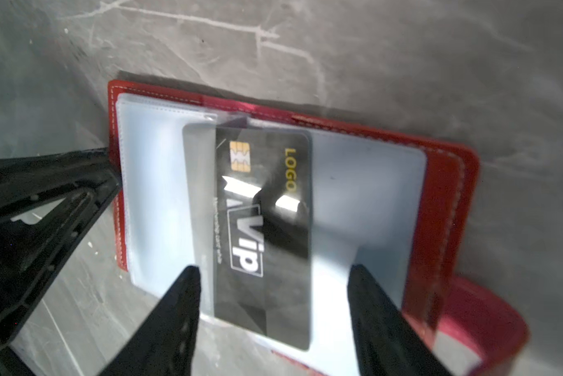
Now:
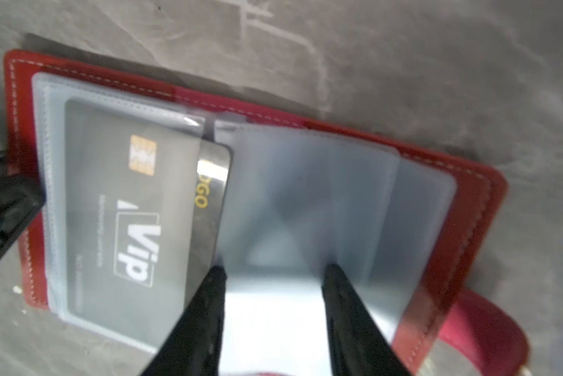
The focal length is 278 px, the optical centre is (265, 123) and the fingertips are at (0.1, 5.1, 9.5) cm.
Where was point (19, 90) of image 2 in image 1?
[114, 106]
